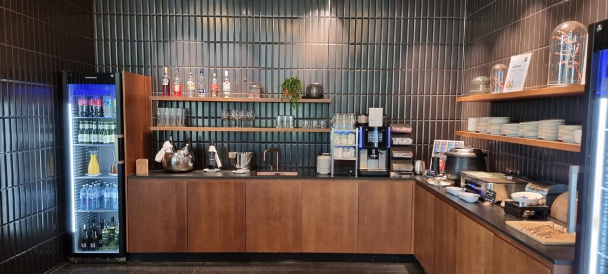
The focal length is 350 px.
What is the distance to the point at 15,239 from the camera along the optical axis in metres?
2.99

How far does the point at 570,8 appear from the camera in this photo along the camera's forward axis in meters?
2.56

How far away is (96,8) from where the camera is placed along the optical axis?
13.8 feet

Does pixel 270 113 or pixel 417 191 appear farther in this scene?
pixel 270 113

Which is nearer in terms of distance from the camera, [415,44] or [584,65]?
[584,65]

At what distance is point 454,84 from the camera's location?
14.1 ft

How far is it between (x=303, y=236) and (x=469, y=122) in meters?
2.04

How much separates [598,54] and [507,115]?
1.88m

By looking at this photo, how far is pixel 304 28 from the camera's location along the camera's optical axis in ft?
13.9

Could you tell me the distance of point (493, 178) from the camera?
2.74 meters

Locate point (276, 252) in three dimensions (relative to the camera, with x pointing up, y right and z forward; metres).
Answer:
(-1.26, -0.30, 3.85)

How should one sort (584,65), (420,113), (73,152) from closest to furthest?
(584,65) → (73,152) → (420,113)

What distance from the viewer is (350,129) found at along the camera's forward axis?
388 cm

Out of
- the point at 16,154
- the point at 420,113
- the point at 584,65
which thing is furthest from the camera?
the point at 420,113

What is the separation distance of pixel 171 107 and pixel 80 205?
1.46 meters

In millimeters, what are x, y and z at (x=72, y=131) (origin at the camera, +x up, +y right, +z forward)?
(55, -2389, 3629)

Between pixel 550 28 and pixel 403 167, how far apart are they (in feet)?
6.07

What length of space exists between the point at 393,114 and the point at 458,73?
0.93 meters

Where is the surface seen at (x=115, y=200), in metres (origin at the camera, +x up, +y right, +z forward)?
(-0.71, -2.11, 3.95)

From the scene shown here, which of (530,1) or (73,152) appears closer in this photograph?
(530,1)

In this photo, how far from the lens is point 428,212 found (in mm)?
3268

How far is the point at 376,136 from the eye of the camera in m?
3.83

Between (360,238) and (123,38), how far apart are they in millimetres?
3610
